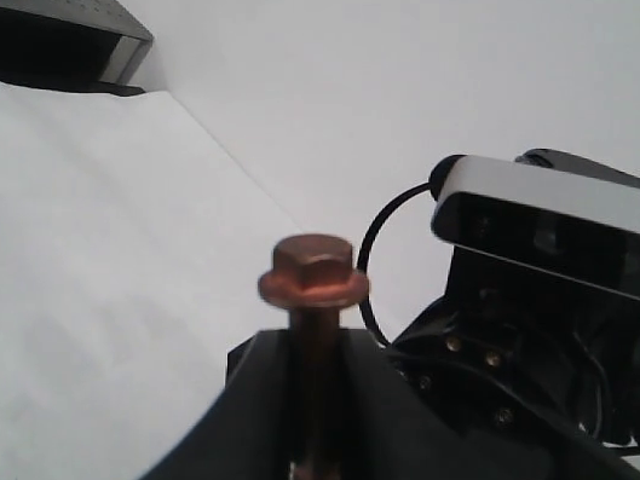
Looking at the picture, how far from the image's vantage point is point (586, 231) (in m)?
0.162

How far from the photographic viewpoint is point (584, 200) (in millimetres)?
166

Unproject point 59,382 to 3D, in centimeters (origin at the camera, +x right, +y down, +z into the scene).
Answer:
(-15.6, 8.6, 36.2)

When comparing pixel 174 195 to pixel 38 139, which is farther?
pixel 174 195

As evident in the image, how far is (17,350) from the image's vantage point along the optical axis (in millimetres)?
359

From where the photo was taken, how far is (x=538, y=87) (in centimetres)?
64.6

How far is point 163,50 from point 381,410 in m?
0.800

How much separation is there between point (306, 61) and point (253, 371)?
67.7 cm

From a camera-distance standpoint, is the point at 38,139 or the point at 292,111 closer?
the point at 38,139

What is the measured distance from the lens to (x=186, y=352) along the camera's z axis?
0.458 metres

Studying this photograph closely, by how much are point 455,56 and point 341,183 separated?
0.654 feet

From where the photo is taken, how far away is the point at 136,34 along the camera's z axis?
76.4 cm

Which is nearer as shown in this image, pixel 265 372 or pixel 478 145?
pixel 265 372

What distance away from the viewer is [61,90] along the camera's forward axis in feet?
2.159

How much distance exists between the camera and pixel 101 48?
0.727 metres

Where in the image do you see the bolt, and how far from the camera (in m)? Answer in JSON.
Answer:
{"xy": [310, 308], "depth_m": 0.100}

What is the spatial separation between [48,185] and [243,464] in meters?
0.479

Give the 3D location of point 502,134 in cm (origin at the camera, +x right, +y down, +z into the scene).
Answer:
(20.4, -11.8, 66.9)
